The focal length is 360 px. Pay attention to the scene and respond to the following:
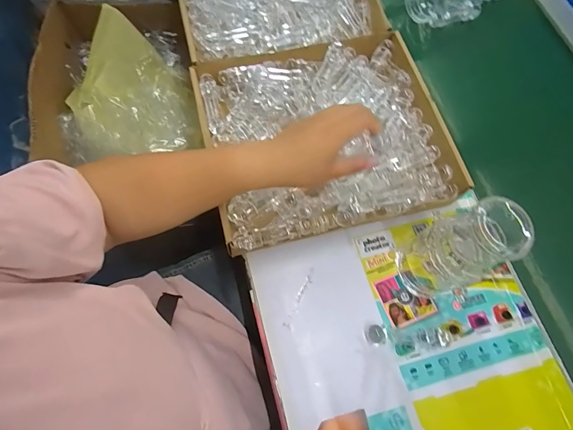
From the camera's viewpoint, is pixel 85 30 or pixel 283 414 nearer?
pixel 283 414

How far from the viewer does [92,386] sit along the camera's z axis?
235mm

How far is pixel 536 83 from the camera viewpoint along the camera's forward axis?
2.670 ft

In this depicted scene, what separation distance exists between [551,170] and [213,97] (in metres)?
0.798

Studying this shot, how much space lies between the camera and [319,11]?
0.545 m

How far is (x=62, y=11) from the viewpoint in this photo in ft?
2.414

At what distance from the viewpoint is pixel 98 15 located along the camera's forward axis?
0.717 meters

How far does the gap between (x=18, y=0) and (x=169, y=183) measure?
189.8cm

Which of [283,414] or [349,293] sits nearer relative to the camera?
[283,414]

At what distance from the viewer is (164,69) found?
785 mm

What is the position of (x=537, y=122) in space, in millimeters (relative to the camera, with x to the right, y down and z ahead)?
(583, -215, 851)

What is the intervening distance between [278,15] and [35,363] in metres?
0.536

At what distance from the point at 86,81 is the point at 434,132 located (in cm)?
70.0

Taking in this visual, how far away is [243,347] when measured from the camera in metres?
0.510

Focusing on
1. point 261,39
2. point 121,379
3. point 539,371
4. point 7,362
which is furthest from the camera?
point 261,39

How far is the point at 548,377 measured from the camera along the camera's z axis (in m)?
0.431

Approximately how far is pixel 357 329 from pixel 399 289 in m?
0.076

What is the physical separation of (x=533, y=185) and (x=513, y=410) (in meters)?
0.648

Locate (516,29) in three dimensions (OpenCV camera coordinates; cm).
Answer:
(47.8, -38.6, 75.3)

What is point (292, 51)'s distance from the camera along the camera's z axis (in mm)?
520

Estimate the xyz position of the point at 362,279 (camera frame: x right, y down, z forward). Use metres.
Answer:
(0.096, 0.082, 0.462)

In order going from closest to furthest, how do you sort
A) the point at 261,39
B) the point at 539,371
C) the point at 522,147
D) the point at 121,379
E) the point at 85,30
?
the point at 121,379 < the point at 539,371 < the point at 261,39 < the point at 85,30 < the point at 522,147
